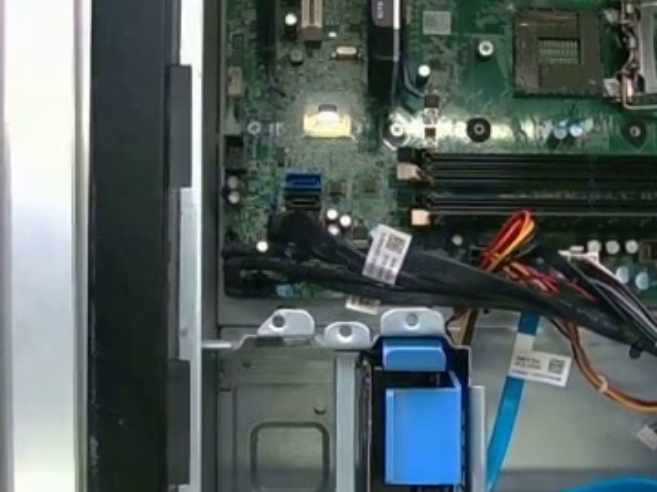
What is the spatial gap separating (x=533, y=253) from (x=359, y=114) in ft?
0.355

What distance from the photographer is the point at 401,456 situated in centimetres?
19.2

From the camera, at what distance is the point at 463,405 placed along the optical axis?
20.1 cm

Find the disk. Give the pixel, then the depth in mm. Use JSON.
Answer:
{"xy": [418, 421], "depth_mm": 193}

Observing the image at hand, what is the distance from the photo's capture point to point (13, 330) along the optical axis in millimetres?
361

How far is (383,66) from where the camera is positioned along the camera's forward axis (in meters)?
0.290

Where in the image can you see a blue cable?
[656,491]

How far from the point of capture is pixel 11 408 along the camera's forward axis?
0.356 meters

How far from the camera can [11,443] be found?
0.354 metres

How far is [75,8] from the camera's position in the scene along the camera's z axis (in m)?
0.382

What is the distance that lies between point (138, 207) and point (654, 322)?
0.195 m

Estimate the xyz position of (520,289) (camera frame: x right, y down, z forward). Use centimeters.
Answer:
(7.2, 1.6, 26.6)

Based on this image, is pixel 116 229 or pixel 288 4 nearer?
pixel 116 229

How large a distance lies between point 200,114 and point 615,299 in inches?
6.97

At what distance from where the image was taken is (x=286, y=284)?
32.3cm

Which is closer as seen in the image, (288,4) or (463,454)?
(463,454)

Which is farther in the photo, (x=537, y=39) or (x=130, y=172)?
(x=537, y=39)

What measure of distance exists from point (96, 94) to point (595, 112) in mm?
244

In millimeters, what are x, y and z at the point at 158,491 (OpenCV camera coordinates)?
(-42, 61, 178)
